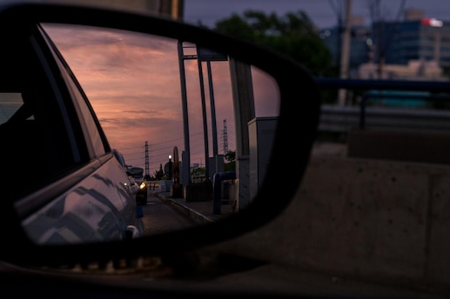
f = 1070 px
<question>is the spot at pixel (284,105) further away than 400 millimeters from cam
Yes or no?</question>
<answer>yes</answer>
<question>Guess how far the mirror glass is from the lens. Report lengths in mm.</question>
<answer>692 millimeters</answer>
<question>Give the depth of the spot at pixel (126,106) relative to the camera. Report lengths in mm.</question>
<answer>694 millimeters</answer>
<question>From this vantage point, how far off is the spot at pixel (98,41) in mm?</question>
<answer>714 millimeters</answer>
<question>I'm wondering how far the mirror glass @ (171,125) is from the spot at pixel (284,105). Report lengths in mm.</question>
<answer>97 millimeters</answer>
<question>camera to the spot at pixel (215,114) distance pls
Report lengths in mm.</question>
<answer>709 millimeters</answer>
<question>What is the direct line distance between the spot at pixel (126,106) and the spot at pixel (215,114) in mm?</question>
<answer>60 millimeters</answer>
